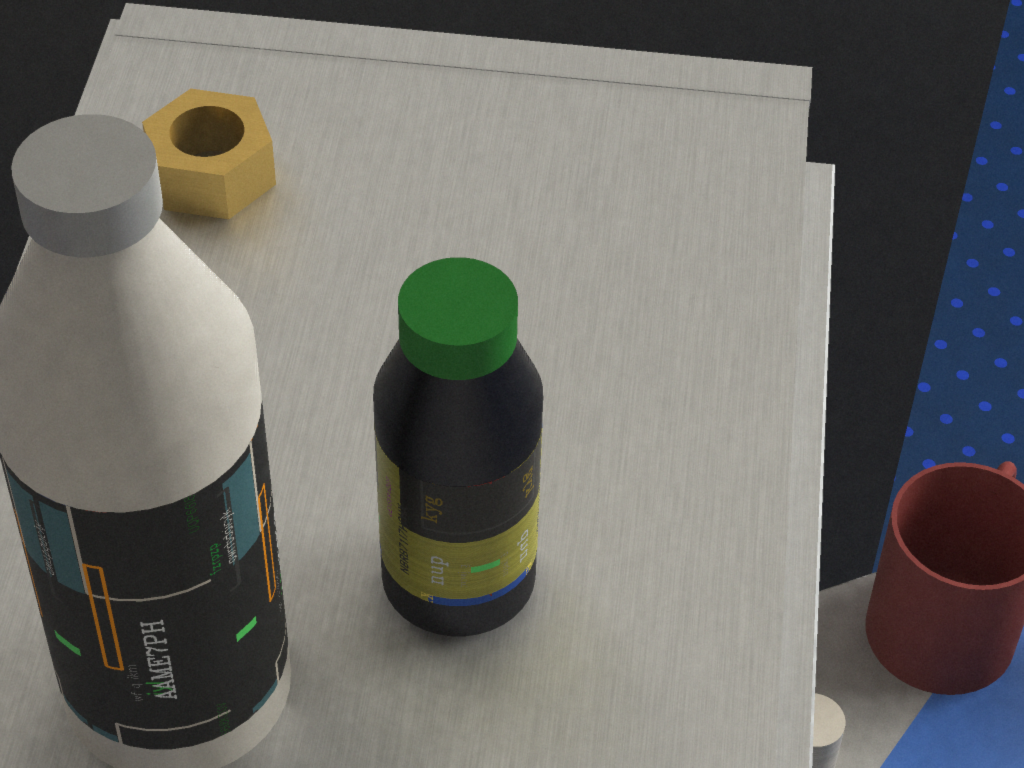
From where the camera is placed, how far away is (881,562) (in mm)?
1282

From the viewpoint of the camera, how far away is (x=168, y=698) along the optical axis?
1.825 ft

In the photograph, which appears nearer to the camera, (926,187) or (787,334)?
(787,334)

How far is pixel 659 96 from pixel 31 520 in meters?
0.331

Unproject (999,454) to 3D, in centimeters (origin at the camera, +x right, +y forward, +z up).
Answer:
(56.3, 252.5, -8.1)

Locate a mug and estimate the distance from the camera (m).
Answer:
(958, 545), 1.334 m

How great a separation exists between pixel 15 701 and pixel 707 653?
0.192 meters

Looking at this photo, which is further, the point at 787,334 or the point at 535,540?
the point at 787,334

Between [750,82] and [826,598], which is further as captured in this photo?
[826,598]

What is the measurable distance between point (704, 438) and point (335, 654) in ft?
0.441

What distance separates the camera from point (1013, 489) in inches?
50.16

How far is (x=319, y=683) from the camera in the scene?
606 mm

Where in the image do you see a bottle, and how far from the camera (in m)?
[458,452], 0.556 m

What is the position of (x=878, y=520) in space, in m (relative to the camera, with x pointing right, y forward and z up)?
(0.331, 1.972, -0.123)

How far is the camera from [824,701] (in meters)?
1.246

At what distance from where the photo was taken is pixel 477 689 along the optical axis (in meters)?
0.606

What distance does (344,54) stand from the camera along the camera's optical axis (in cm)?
77.8

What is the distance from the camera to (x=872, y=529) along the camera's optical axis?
1980 millimetres

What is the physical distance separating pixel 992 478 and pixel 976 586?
0.085 m
